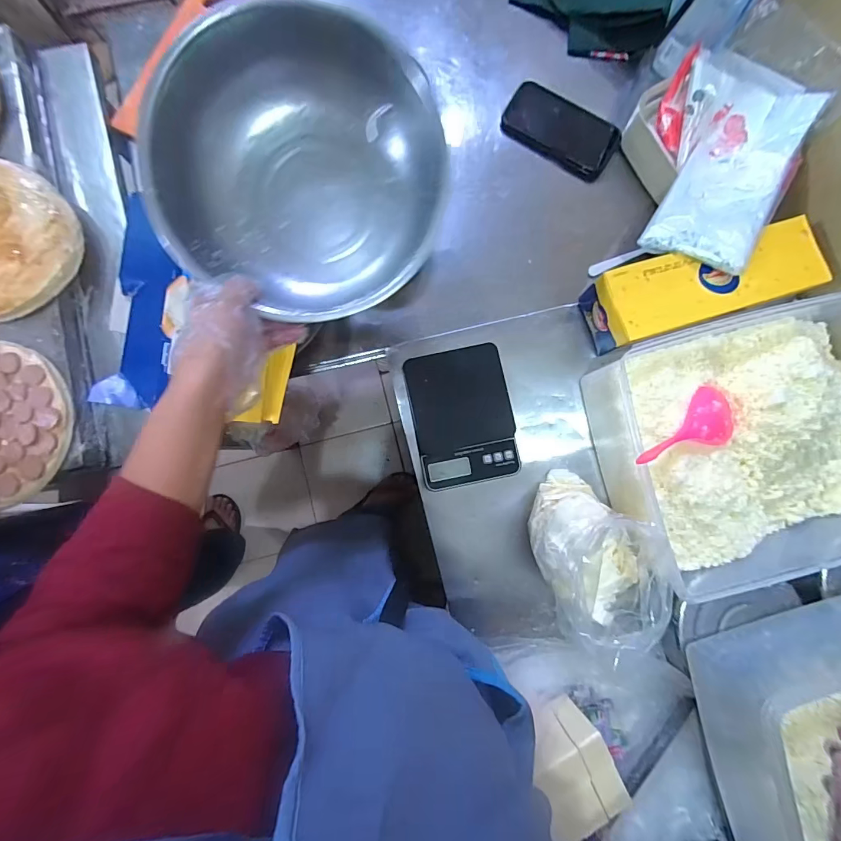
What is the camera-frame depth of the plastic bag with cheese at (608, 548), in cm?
48.0
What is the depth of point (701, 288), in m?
0.50
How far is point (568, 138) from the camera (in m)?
0.62
